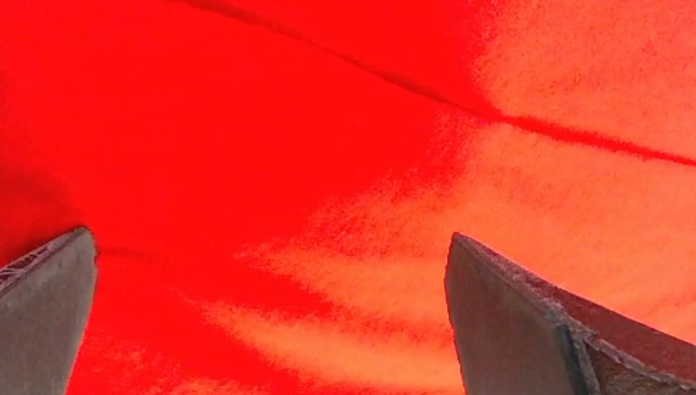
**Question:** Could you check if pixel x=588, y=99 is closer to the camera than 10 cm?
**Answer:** nope

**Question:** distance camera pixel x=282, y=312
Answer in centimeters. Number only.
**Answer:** 18

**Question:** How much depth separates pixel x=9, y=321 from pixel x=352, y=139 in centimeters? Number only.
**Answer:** 7

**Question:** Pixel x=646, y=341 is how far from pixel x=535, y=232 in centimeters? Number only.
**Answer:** 13

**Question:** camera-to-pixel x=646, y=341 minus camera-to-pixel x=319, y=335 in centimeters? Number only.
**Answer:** -11

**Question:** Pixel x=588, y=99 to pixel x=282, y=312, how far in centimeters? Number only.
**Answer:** 11

